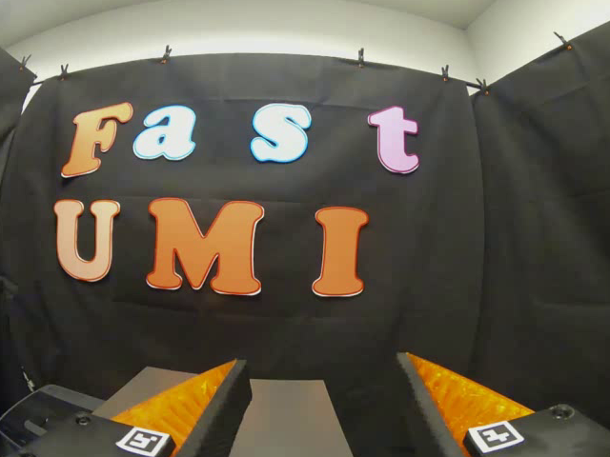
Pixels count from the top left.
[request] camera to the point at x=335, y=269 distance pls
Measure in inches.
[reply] 39.0 inches.
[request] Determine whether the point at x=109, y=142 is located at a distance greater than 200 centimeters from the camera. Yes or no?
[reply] No.
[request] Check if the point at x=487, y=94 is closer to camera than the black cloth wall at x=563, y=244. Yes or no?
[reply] No.
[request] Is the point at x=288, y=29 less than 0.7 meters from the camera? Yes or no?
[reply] No.
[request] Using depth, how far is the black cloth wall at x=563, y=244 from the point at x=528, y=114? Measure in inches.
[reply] 25.4 inches.
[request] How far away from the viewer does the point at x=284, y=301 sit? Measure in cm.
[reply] 96.3 centimeters.
